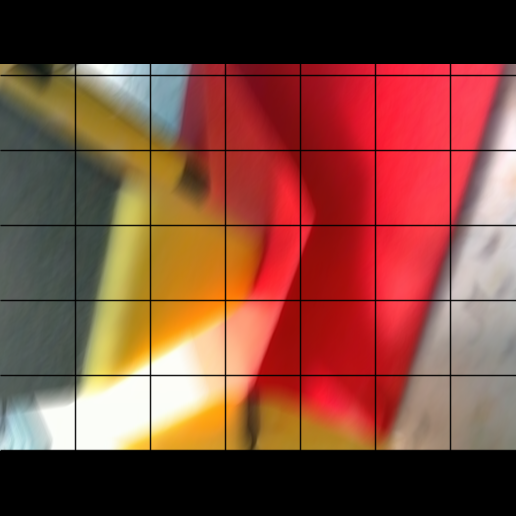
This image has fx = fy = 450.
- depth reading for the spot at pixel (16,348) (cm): 7
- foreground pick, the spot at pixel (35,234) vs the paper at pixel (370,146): spot at pixel (35,234)
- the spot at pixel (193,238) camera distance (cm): 8
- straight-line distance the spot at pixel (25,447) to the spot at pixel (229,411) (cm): 32
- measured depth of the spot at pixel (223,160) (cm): 11
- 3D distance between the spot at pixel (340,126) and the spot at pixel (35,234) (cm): 6
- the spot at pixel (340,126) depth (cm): 10
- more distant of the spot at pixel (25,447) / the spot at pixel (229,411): spot at pixel (25,447)
